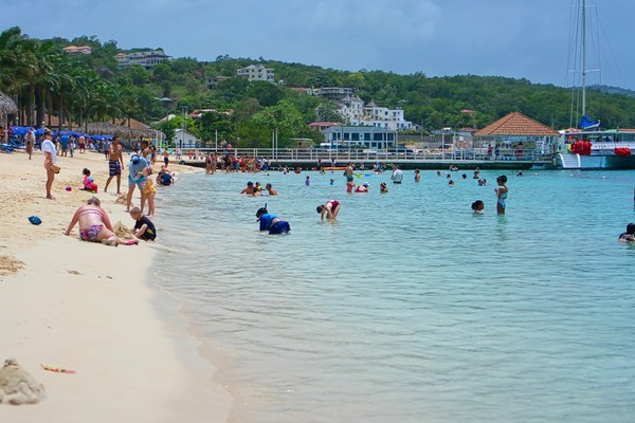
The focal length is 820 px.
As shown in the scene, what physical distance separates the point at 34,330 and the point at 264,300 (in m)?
3.80

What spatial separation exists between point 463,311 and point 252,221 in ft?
40.2

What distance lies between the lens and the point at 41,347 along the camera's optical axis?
635 centimetres

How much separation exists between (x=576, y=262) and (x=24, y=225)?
9.61m

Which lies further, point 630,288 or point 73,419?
point 630,288

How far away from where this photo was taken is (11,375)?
501 cm

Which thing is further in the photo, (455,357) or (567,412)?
(455,357)

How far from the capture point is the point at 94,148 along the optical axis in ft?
226

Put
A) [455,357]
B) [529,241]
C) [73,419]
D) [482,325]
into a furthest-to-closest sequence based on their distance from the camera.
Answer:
[529,241]
[482,325]
[455,357]
[73,419]

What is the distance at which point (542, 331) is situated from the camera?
8.93m

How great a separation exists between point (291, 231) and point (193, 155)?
182 ft

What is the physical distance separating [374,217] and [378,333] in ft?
51.7

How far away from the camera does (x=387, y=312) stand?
964 centimetres

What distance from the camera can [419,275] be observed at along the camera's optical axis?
1275 cm

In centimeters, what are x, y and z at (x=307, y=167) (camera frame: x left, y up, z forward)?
(89, 383, 7126)

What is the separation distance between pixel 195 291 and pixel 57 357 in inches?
180

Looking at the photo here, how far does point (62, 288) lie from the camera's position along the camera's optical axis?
889cm

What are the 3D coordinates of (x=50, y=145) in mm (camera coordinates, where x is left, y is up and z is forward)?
(6148, 1517, 18507)

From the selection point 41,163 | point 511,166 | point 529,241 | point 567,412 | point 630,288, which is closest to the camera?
point 567,412

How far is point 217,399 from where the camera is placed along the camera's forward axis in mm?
6135

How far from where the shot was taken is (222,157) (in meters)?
69.3

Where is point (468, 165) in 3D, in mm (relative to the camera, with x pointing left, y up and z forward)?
(-13894, 4277, 76353)

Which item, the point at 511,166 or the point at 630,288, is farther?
the point at 511,166
